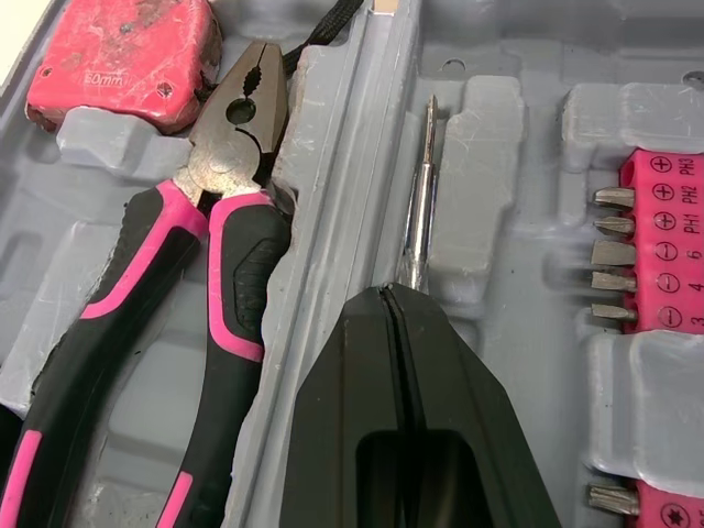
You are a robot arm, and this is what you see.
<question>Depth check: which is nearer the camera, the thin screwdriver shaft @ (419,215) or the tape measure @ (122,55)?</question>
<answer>the thin screwdriver shaft</answer>
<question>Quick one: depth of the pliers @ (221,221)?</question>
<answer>0.114 m</answer>
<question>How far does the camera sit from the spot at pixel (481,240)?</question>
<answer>0.107 m</answer>
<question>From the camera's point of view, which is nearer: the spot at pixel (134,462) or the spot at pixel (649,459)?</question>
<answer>the spot at pixel (649,459)</answer>
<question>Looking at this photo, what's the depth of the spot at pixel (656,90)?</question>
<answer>0.111 m</answer>
